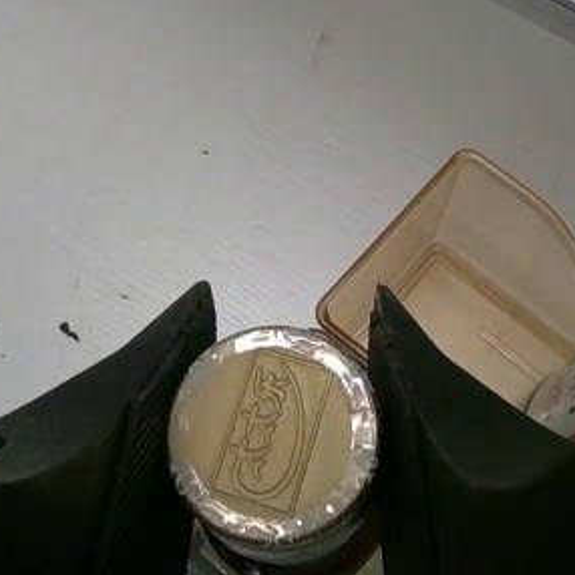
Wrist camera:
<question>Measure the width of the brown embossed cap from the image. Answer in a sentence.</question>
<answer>To grasp the brown embossed cap, the gripper must open about 2.6 cm.</answer>
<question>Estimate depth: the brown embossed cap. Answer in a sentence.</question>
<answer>The camera's distance to the brown embossed cap comes out to 10.1 cm.</answer>
